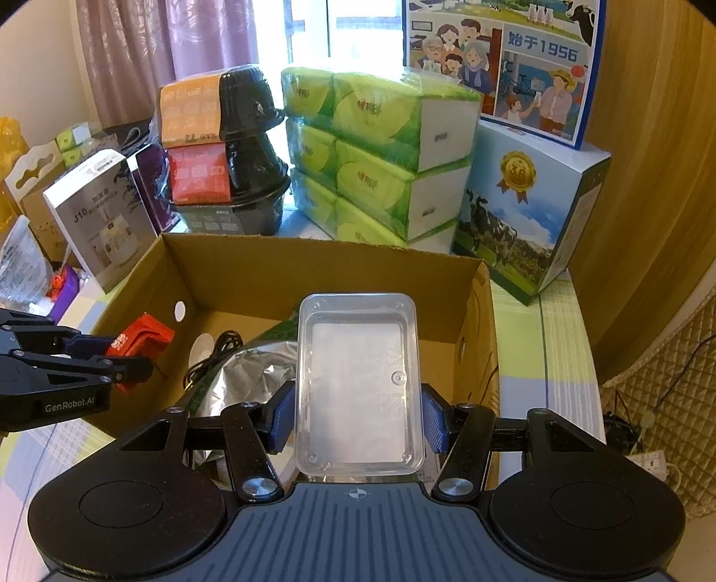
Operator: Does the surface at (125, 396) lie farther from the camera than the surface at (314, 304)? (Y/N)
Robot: Y
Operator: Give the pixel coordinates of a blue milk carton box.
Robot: (528, 211)
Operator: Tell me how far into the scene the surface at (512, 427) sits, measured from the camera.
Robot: 8.6 cm
